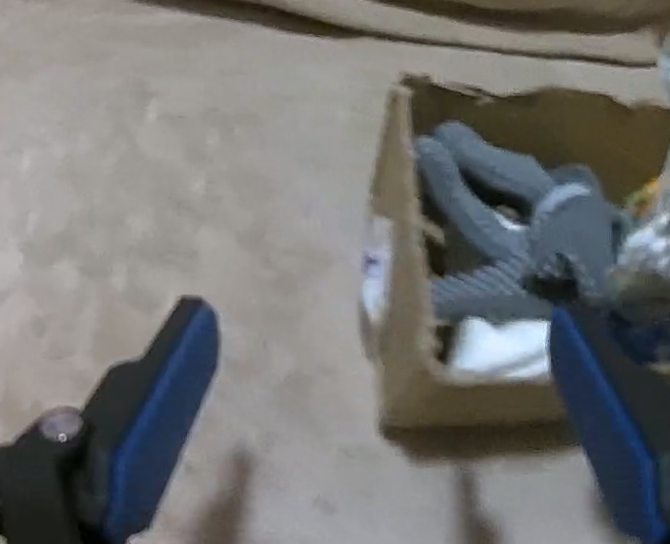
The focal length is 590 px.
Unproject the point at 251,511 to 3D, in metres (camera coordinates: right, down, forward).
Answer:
(-0.030, 0.085, 0.194)

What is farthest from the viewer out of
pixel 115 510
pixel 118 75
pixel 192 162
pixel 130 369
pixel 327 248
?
pixel 118 75

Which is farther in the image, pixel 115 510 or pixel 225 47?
pixel 225 47

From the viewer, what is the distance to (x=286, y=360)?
0.226 metres

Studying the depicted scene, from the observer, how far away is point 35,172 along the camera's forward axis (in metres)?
0.268

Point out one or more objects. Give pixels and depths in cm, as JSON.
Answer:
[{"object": "box", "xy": [411, 310], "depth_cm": 17.5}, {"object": "bare bed", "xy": [1, 214], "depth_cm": 25.2}]

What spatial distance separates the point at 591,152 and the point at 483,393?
14.3cm

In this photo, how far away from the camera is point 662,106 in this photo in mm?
227

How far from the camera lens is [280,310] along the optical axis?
0.238 metres

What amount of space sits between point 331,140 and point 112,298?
13.4 cm

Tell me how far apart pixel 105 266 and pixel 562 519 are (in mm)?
213

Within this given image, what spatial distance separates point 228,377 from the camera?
0.220 m

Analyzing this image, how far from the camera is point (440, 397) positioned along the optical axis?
168 millimetres

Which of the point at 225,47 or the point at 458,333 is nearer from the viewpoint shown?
the point at 458,333

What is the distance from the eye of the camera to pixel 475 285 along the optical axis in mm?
192

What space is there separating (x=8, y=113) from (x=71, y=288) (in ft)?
0.428

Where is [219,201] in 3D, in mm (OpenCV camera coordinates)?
(-53, -32, 266)

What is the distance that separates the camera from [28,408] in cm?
20.4
